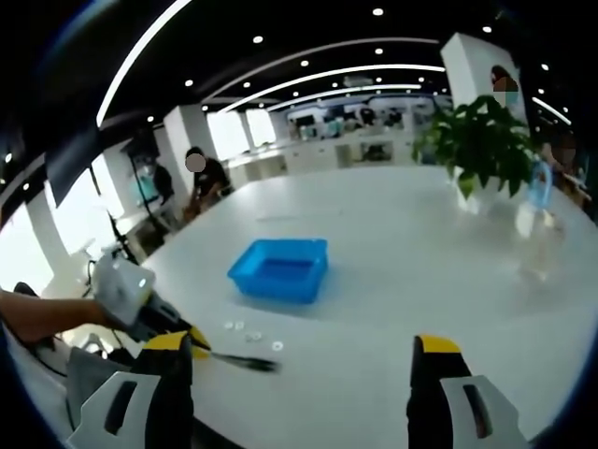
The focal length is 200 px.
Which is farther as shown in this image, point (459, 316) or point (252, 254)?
point (252, 254)

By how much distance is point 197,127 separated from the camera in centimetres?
296.8

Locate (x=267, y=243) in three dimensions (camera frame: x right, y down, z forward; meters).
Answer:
(-0.075, 0.015, 0.428)

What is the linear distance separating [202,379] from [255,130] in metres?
5.684

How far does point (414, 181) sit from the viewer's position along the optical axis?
682 mm

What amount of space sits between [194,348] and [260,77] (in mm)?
4656

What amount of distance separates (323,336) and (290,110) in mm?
5739

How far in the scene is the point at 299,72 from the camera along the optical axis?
3231 mm

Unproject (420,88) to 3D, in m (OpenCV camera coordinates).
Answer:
(3.161, -3.932, 3.342)

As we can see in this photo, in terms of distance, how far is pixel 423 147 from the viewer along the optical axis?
1.507 feet

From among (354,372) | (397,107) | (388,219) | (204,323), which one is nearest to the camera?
(354,372)

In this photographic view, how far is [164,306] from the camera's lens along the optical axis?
21.9 centimetres

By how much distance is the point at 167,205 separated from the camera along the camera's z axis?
1.866m

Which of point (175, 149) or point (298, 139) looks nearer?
point (175, 149)

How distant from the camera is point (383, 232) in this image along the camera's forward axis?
0.444 metres

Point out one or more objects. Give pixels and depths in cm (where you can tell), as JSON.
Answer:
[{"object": "potted plant", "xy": [481, 139]}, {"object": "blue container", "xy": [279, 267], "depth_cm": 41.7}]

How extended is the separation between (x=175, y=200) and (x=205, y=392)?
2.386 meters

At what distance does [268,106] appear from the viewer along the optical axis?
458.9cm
